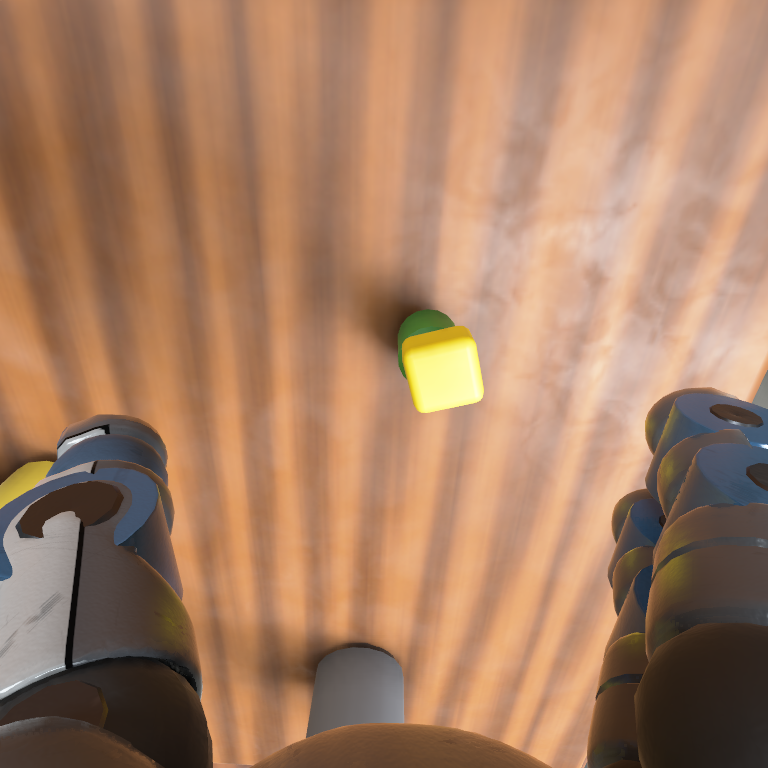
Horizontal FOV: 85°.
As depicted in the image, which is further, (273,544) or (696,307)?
(273,544)

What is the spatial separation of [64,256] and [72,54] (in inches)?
4.26

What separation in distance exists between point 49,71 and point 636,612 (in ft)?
1.10

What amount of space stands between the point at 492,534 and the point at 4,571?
341 mm

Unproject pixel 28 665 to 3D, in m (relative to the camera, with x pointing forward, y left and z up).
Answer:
(0.048, 0.041, -0.032)

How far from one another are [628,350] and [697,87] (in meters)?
0.14

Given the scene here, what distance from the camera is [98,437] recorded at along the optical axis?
0.10 metres

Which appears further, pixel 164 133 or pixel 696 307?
pixel 696 307

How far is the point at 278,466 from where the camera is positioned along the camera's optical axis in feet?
1.07

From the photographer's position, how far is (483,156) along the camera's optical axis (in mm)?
233

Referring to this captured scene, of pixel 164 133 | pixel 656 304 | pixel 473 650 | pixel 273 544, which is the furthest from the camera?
pixel 473 650

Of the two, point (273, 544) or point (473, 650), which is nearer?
point (273, 544)

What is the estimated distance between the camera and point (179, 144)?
234 millimetres

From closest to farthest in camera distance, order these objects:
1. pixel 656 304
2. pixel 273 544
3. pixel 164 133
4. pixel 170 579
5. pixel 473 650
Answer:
pixel 170 579 → pixel 164 133 → pixel 656 304 → pixel 273 544 → pixel 473 650

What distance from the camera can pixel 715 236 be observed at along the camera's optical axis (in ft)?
0.81

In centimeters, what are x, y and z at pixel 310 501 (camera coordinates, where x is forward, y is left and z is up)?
(34.2, 6.0, -9.6)

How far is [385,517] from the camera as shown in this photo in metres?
0.35

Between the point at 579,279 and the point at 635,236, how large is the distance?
1.48 inches

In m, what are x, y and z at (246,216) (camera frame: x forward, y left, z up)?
(0.249, 0.082, 0.099)

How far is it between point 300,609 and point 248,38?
43.2cm

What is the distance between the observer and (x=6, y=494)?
29.1 cm

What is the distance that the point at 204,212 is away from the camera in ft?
0.82

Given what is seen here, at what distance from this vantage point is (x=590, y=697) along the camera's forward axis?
44.8cm
